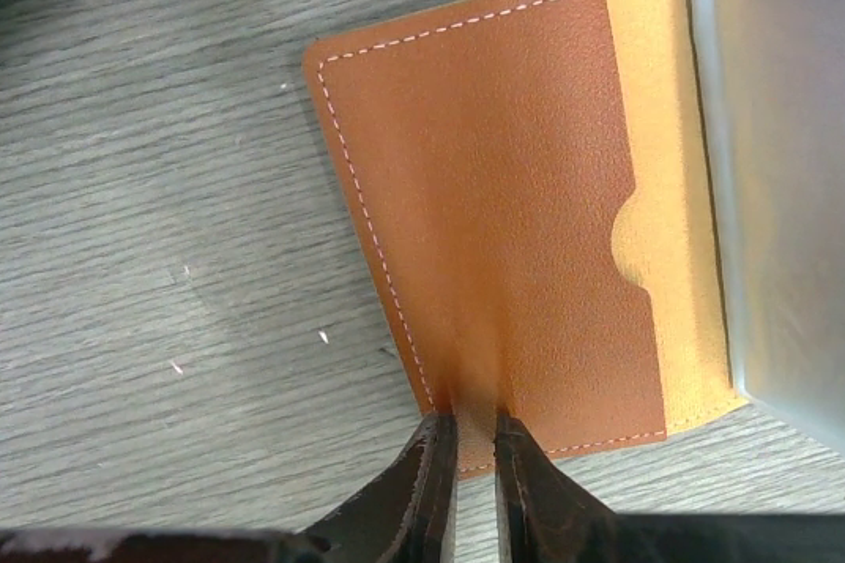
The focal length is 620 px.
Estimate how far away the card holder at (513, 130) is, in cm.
13.5
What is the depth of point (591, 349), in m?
0.145
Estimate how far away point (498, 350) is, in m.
0.144
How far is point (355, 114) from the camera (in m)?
0.123
